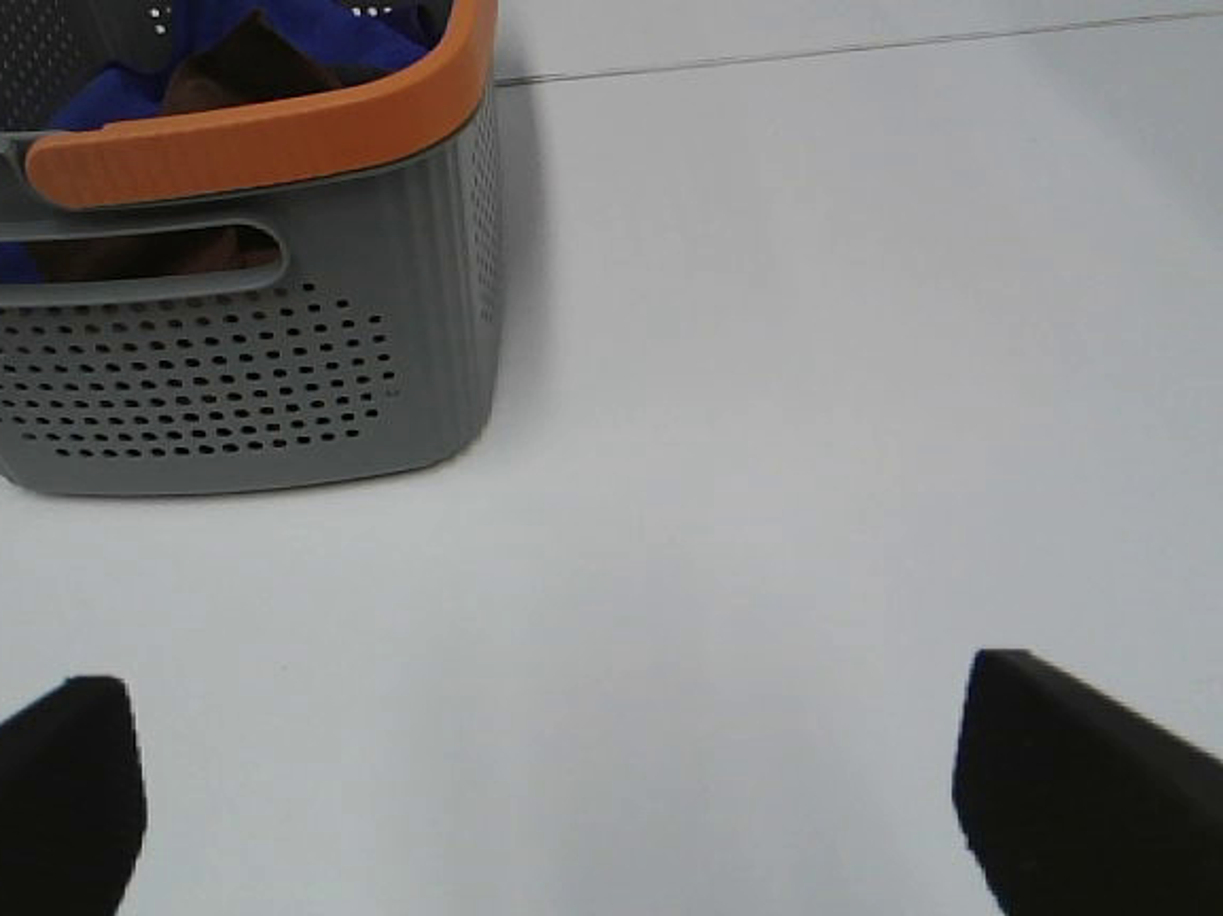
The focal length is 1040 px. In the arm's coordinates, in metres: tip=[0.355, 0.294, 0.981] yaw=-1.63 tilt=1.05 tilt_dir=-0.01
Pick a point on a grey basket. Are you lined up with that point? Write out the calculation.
Grey basket: pixel (340, 361)
Spot straight below the gripper: below the image
Error right in the image ≈ -0.088 m
Error up in the image ≈ 0.241 m
Image right, in the arm's axes = (cos(yaw), sin(yaw)) = (cos(-1.63), sin(-1.63)) = (-0.059, -0.998)
Image up, in the arm's axes = (-sin(yaw), cos(yaw)) = (0.998, -0.059)
Move = error right · image right + error up · image up = -0.088 · (-0.059, -0.998) + 0.241 · (0.998, -0.059) = (0.246, 0.074) m
Target = tip + move = (0.355, 0.294) + (0.246, 0.074) = (0.601, 0.368) m
Distance to move = √(0.246² + 0.074²) = 0.257 m
Lined up (within 0.02 m)? 0.257 ≥ 0.02, so no
